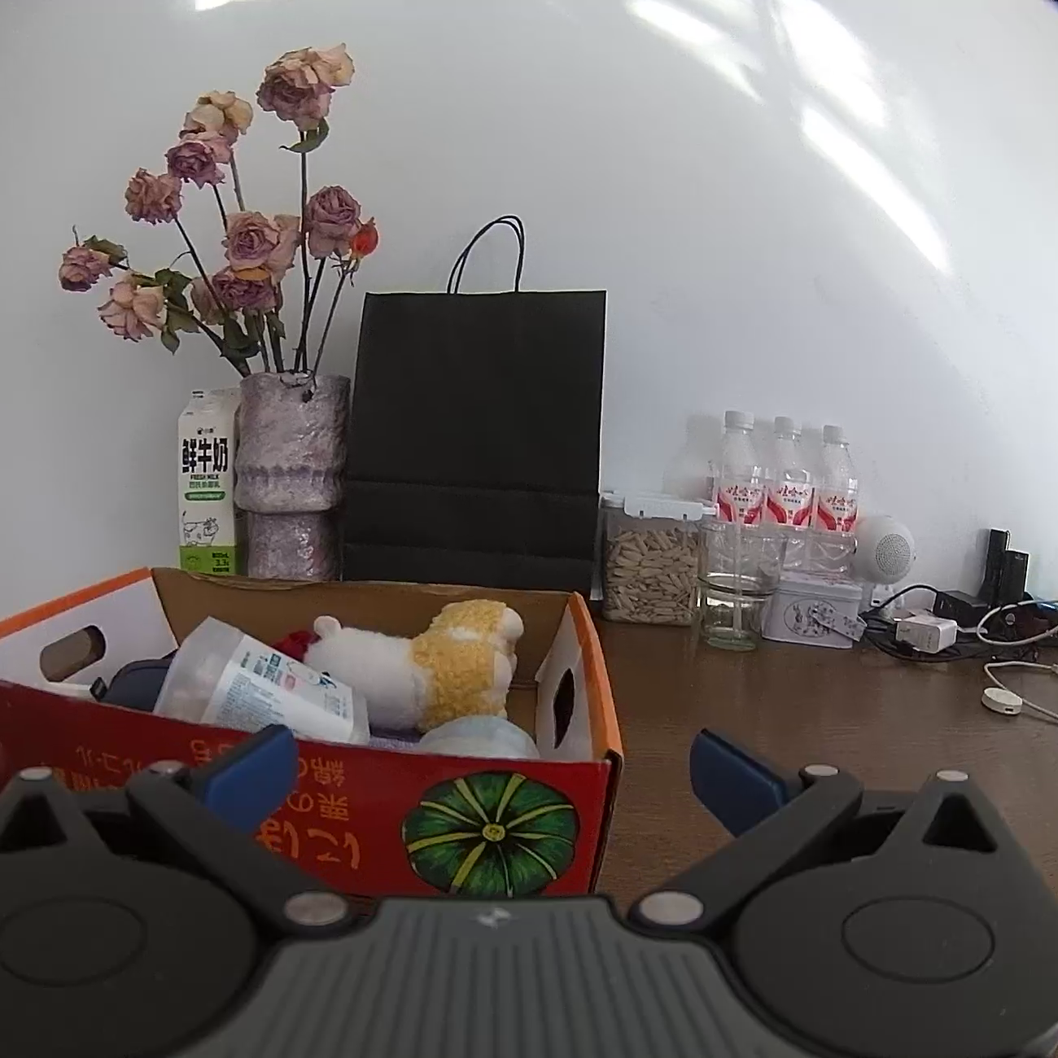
Input: Can you confirm whether the jar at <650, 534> is narrower than 0.07 m?
a: Yes
b: No
Output: b
Input: Imagine the robot picked up the jar and placed it at the plush toy. Would it have moved the object closer to the camera or farther from the camera?
a: closer
b: farther
Output: a
Input: Considering only horizontal position, should the plastic bottle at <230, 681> be moved right or left to be centred in the frame?
a: right
b: left
Output: a
Input: Which way, up or down in the image, would the red cardboard box at <361, 817> have to slide to end up at the jar?
a: down
b: up
Output: b
Input: Which way does the red cardboard box at <361, 817> need to move, left or right, to be horizontally centred in the photo?
a: right
b: left
Output: a
